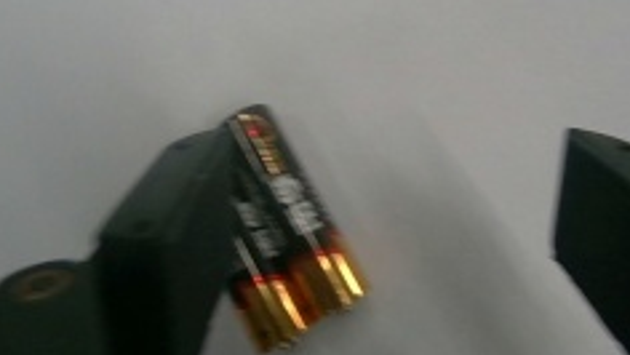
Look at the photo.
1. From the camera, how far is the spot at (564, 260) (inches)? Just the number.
3.8
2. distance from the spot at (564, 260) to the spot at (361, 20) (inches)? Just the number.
3.1
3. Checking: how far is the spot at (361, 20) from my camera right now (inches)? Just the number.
5.8
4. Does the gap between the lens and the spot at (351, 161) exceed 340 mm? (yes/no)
No
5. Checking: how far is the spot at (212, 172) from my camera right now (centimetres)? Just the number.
8.7
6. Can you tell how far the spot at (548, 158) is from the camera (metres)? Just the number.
0.136
